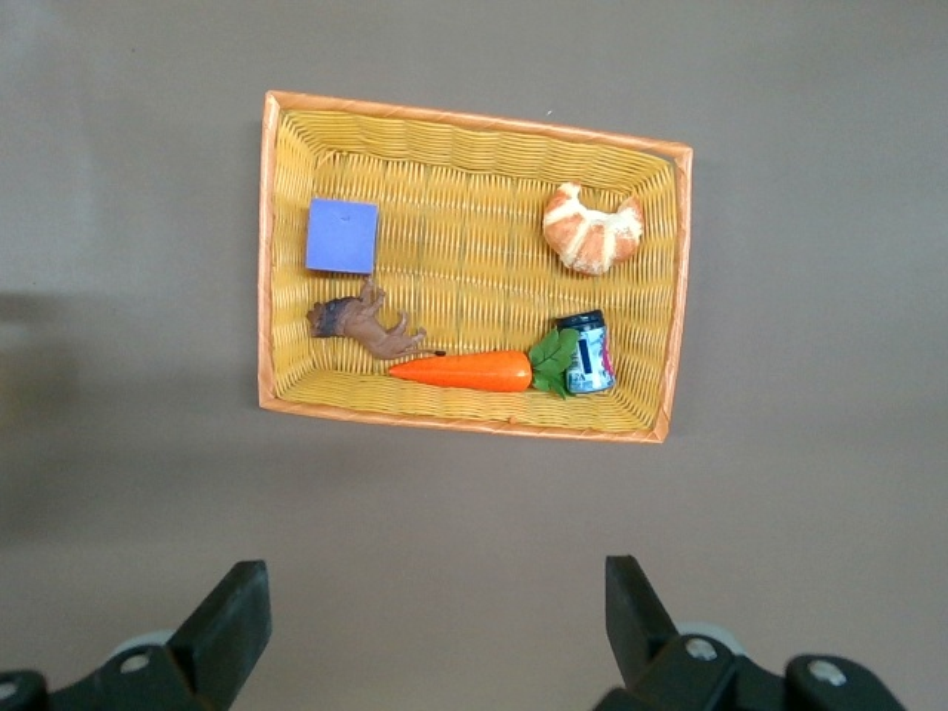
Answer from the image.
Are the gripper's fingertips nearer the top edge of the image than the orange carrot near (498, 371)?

no

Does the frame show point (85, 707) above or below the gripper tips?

below

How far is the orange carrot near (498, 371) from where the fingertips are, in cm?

41.0

